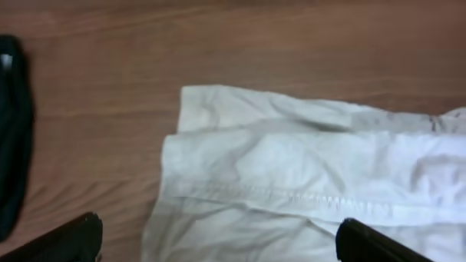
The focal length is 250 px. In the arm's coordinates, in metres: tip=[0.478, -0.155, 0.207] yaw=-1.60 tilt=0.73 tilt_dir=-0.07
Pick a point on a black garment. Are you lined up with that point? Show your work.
Black garment: at (2, 95)
Going straight down, the gripper lands at: (213, 214)
Error right in the image ≈ -0.253 m
Error up in the image ≈ 0.133 m
Image right, in the arm's axes = (cos(yaw), sin(yaw)) = (cos(-1.60), sin(-1.60)) = (-0.029, -1.000)
Image up, in the arm's axes = (-sin(yaw), cos(yaw)) = (1.000, -0.029)
Move = error right · image right + error up · image up = -0.253 · (-0.029, -1.000) + 0.133 · (1.000, -0.029) = (0.140, 0.249) m
Goal = tip + move = (0.478, -0.155) + (0.140, 0.249) = (0.618, 0.094) m
Length of the move = √(0.140² + 0.249²) = 0.286 m
Lined up (within 0.02 m)? 0.286 ≥ 0.02, so no
